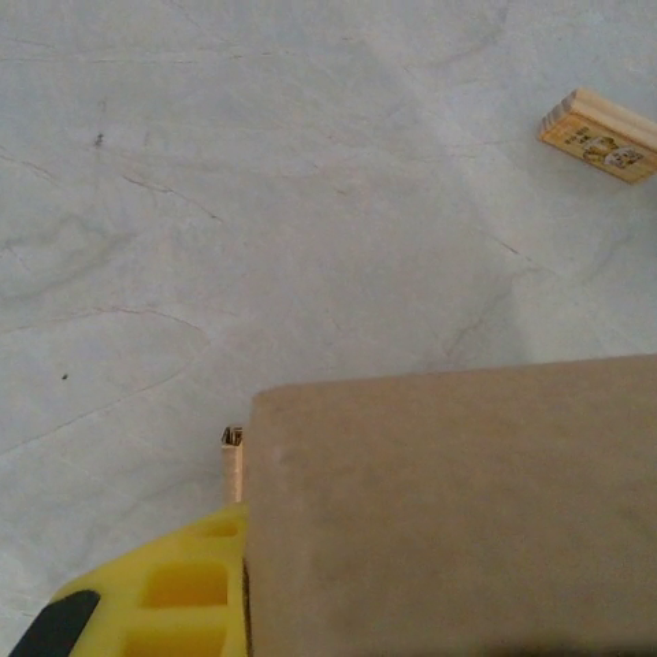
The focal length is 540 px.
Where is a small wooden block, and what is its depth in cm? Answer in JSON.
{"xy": [591, 129], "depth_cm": 26.3}
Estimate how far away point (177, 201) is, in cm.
25.6
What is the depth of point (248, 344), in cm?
24.9
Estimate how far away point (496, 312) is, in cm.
26.6
